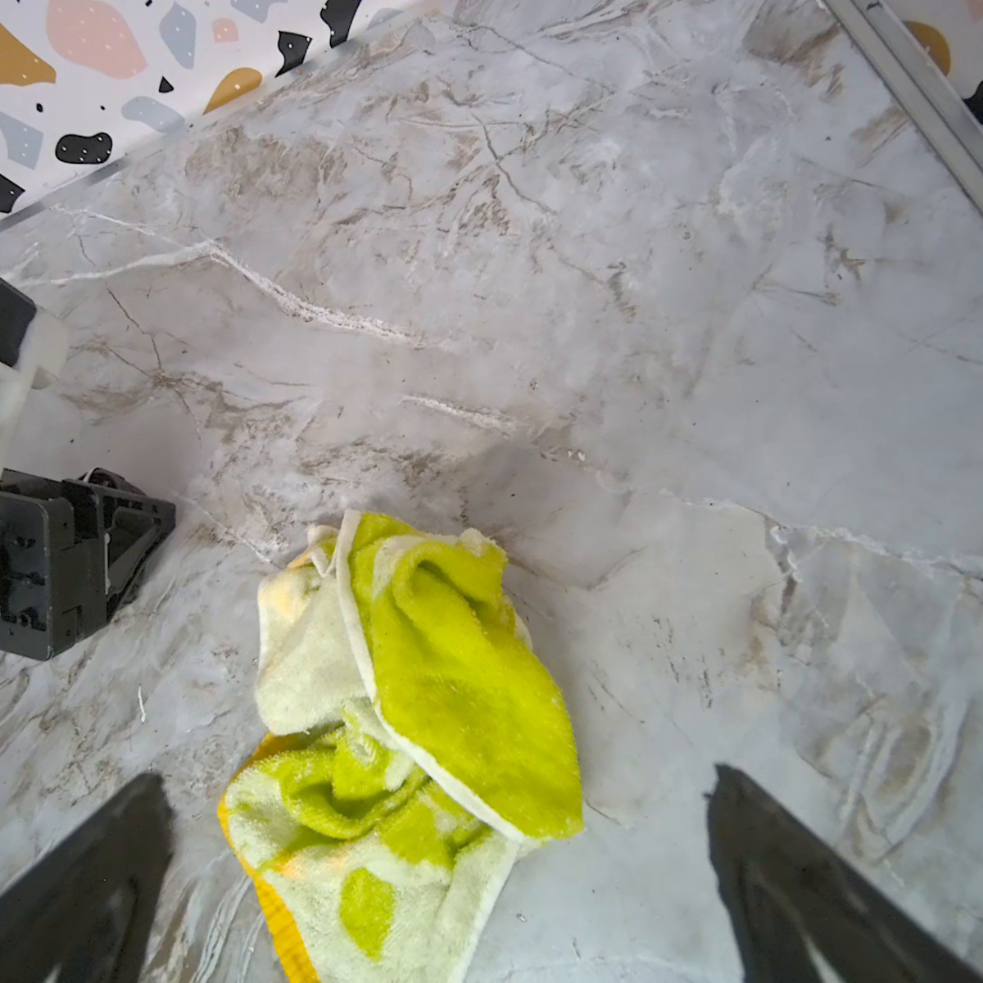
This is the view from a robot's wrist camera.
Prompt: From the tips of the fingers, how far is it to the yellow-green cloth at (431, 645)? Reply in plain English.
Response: Straight-line range from the fingertips to the yellow-green cloth at (431, 645): 4.9 in.

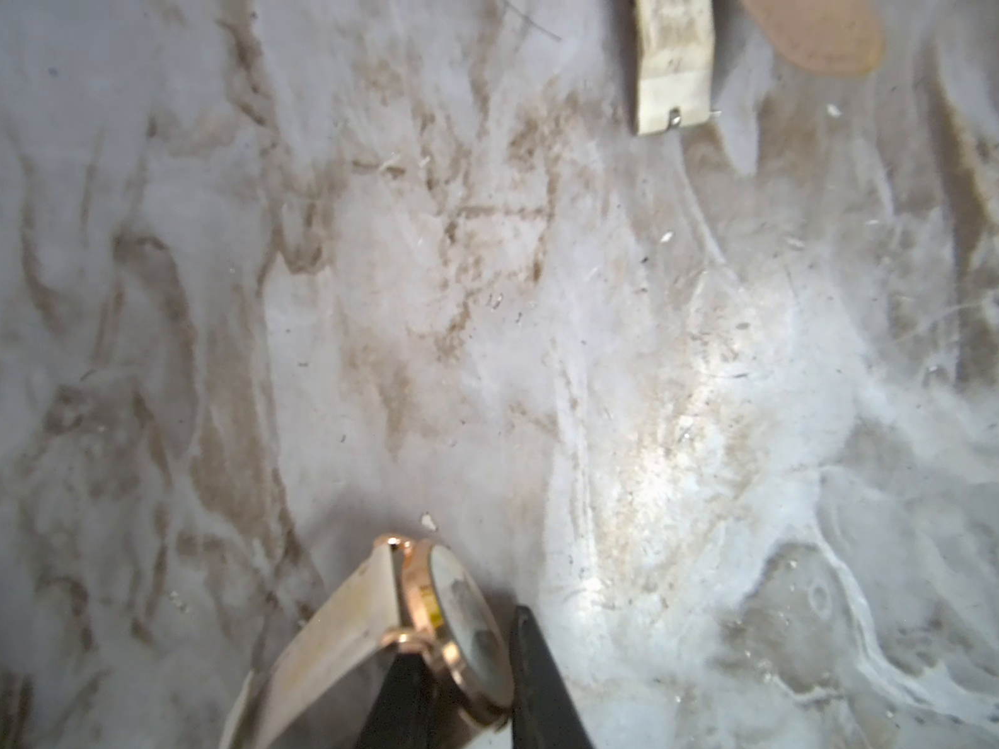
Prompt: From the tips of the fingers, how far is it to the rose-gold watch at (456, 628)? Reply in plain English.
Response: Straight-line range from the fingertips to the rose-gold watch at (456, 628): 1.0 in.

